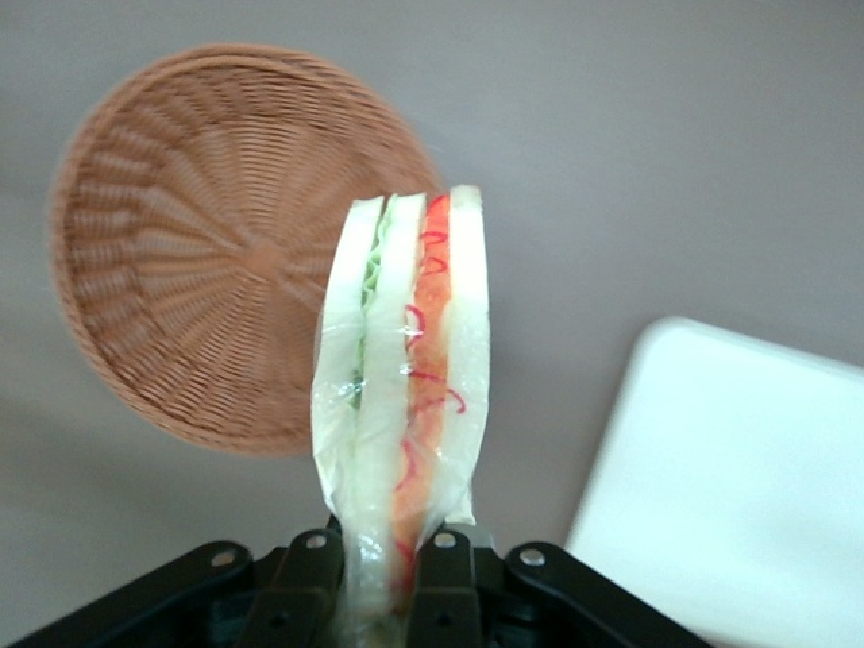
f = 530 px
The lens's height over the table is 17.0 inches.
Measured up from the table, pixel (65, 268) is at 2.1 inches.
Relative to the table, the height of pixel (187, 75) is 2.0 inches.
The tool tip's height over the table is 11.0 inches.
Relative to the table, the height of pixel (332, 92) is 2.3 inches.
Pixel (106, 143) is 1.9 inches above the table.
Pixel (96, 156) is 1.9 inches above the table.
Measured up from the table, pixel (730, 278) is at 0.0 inches.
